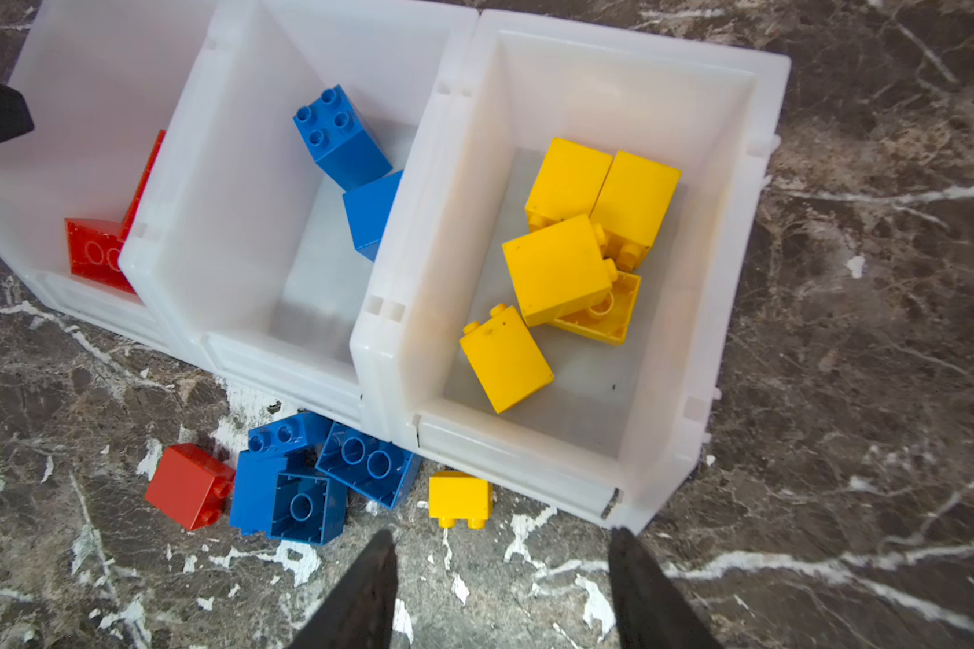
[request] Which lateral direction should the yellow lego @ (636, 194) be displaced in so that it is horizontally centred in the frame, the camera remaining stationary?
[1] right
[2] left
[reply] 2
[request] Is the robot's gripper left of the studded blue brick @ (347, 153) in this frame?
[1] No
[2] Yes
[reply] 1
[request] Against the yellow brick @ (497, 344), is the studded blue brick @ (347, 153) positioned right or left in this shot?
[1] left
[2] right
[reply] 1
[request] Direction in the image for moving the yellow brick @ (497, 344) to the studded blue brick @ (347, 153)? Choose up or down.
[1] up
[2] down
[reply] 1
